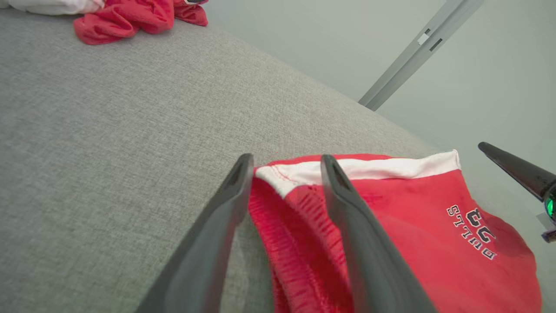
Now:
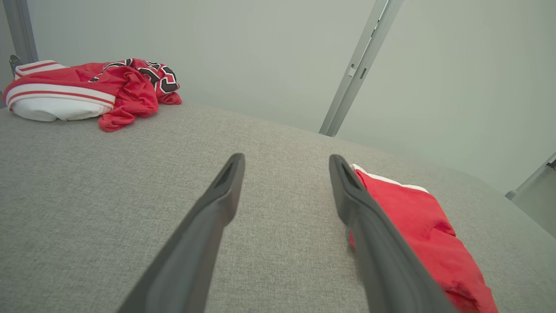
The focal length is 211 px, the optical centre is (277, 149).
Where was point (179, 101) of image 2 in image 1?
[204, 22]
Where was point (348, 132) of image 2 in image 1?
[389, 112]
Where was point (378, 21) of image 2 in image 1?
out of view
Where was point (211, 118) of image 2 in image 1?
[247, 57]
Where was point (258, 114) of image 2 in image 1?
[292, 66]
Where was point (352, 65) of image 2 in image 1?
[426, 30]
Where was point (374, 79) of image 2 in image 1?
[446, 56]
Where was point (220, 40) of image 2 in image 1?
out of view
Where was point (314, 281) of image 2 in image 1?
out of view
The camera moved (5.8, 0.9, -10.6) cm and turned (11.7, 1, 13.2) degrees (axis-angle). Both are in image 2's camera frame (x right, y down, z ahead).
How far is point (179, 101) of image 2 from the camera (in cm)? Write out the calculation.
Match in image 1: (204, 22)
Lens distortion: small
With the camera's turn undone = (204, 22) rotated by (-11.7, -1, -13.2) degrees = (186, 92)
Disparity in y = 92 − 101 = -9 px, too small to triangulate
Depth ≈ 40.5 cm
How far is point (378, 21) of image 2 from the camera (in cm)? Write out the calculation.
Match in image 1: out of view, so can't triangulate
Depth ≈ 61.8 cm
